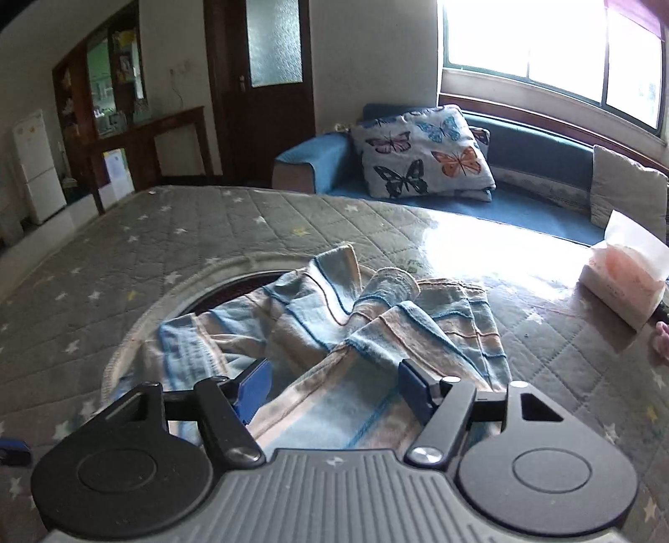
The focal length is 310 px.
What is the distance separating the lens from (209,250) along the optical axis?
412 millimetres

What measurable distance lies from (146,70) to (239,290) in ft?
9.690

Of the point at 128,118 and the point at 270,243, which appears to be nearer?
the point at 270,243

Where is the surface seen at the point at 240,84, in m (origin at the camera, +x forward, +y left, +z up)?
(2.026, 0.763, 1.654)

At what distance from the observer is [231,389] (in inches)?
3.56

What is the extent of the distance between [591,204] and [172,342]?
6.265ft

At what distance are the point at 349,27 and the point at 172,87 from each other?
1.570 meters

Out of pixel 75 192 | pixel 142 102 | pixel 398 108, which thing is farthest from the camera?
pixel 75 192

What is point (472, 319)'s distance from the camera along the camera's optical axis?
0.279 metres

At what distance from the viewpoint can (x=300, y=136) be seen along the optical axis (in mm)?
2044

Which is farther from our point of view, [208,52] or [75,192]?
[75,192]

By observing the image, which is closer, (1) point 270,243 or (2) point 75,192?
(1) point 270,243

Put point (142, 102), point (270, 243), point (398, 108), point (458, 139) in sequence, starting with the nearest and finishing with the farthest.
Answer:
point (270, 243) < point (458, 139) < point (398, 108) < point (142, 102)

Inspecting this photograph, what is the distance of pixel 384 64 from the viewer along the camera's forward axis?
146.2 cm

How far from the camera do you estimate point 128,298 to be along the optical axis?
0.337 m

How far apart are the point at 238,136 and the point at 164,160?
0.837 meters

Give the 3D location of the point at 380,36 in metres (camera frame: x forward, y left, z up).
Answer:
(1.350, -0.264, 1.475)

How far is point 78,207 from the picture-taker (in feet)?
9.231

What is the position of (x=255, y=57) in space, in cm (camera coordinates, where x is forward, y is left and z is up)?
(191.3, 63.5, 185.7)

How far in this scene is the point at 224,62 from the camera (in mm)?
1823

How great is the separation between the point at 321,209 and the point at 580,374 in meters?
0.433

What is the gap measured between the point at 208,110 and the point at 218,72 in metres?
0.335

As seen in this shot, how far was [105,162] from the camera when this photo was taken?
3106 millimetres
